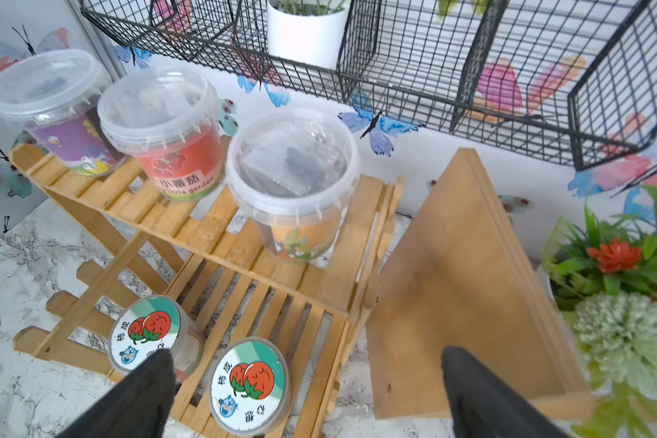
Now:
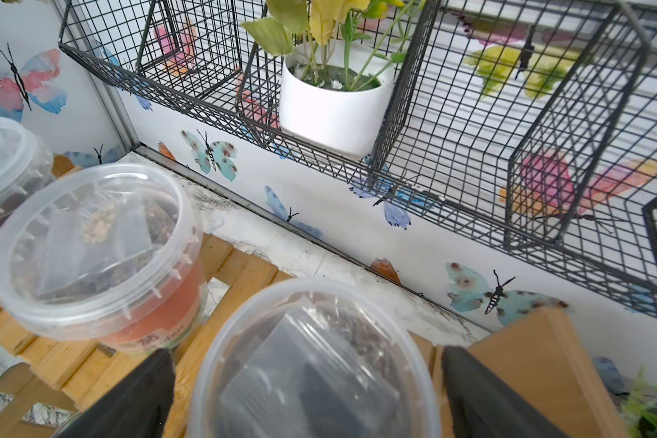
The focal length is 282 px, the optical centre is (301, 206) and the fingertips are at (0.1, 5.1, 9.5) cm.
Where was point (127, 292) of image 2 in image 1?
[180, 124]
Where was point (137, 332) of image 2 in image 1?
[186, 168]
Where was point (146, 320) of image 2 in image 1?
[192, 153]
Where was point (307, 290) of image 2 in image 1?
[288, 117]
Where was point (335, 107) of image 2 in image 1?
[311, 29]
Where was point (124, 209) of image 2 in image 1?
[168, 92]
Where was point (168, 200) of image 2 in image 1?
[195, 85]
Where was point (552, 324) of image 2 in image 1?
[466, 157]
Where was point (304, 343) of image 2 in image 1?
[288, 139]
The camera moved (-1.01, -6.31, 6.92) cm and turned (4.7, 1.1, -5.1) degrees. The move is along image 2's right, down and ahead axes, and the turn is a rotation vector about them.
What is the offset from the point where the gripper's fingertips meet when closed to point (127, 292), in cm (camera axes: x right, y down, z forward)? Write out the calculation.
Match in image 1: (180, 124)
Lens distortion: small, but non-square pixels can throw off triangulation
Estimated depth ≈ 9.4 cm
Right of the camera ≈ -5.8 cm
Down from the camera ≈ 2.7 cm
From the fingertips = (right, down, depth) - fingertips = (-5.8, 2.7, 9.4) - (0.1, 5.1, 9.5) = (-5.9, -2.4, -0.1) cm
Between the fingers? no
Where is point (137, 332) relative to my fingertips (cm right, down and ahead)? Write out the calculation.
Match in image 1: (186, 168)
Lens distortion: small
Without the rotation = (186, 168) rotated by (-4.7, -1.1, 5.1) degrees = (184, 181)
Shift in y = 181 - 332 = -151 px
Pixels from centre = 181 - 206 = -25 px
Depth = (focal length · move down - pixels from centre · move ahead) / shift = (282 · (-6.31) - (-25) · 6.92) / (-151) = (-1779.42 - (-173)) / (-151) = -1606.42 / (-151) = 10.6 cm
Right of the camera ≈ -6.1 cm
Down from the camera ≈ 4.5 cm
From the fingertips = (right, down, depth) - fingertips = (-6.1, 4.5, 10.6) - (0.1, 5.1, 9.5) = (-6.2, -0.6, 1.1) cm
Between the fingers? no
